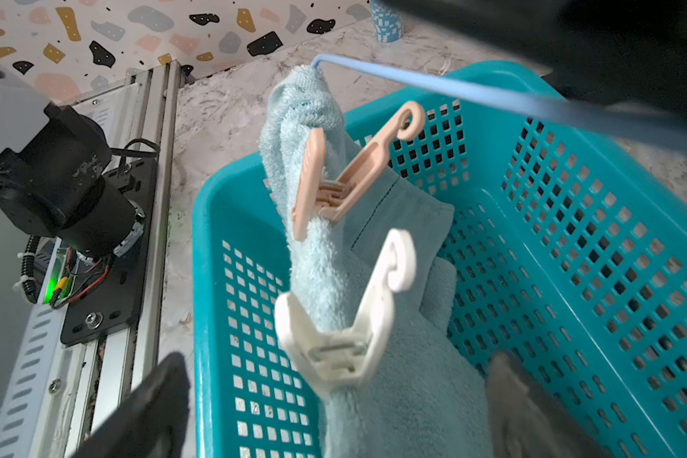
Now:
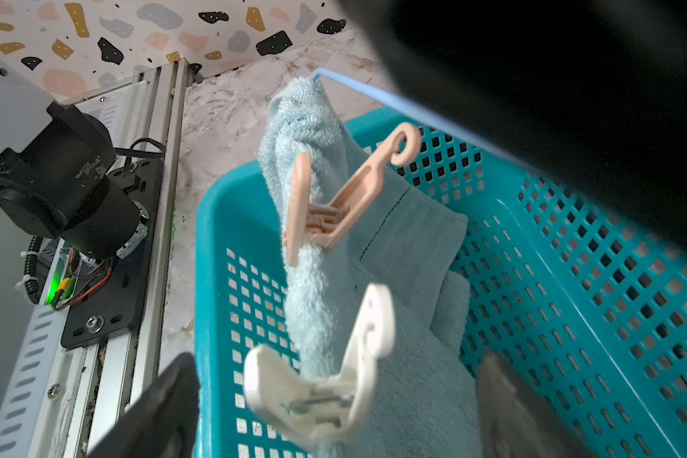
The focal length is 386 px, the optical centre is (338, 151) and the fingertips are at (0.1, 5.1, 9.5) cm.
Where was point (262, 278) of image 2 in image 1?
[257, 269]
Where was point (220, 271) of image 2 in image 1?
[217, 261]
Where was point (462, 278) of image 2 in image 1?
[449, 263]
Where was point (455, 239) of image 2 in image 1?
[442, 227]
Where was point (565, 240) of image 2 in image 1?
[547, 227]
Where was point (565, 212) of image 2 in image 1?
[544, 197]
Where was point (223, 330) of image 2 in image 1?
[221, 319]
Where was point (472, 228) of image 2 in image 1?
[458, 217]
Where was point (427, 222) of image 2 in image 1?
[416, 212]
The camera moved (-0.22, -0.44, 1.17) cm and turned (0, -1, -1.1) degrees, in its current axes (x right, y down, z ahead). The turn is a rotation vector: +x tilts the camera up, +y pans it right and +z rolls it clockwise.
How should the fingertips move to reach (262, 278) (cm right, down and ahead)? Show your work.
Match in image 1: (257, 269)
Lens distortion: small
With the camera's turn undone = (257, 269) rotated by (0, 1, 1.1) degrees = (262, 267)
Parallax in y = 267 - 278 = -11 px
Pixels from centre = 267 - 151 = 116 px
Depth = (focal length × move down - pixels from centre × move ahead) / parallax = (386 × (-0.44) - 116 × 1.17) / (-11) = (-169.84 - 135.72) / (-11) = -305.56 / (-11) = 27.8 cm
Right of the camera ≈ -5.4 cm
Down from the camera ≈ 8.5 cm
Offset = (right, down, depth) - fingertips = (-5.4, 8.5, 27.8) - (0.1, 5.1, 9.5) = (-5.5, 3.4, 18.3) cm
Between the fingers? no
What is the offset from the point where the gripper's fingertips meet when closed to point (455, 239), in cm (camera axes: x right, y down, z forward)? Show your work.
Match in image 1: (442, 227)
Lens distortion: small, but non-square pixels can throw off triangulation
Depth by eye ≈ 31.2 cm
Right of the camera ≈ 9.5 cm
Down from the camera ≈ 6.6 cm
Offset = (right, down, depth) - fingertips = (9.5, 6.6, 31.2) - (0.1, 5.1, 9.5) = (9.4, 1.5, 21.7) cm
Between the fingers? no
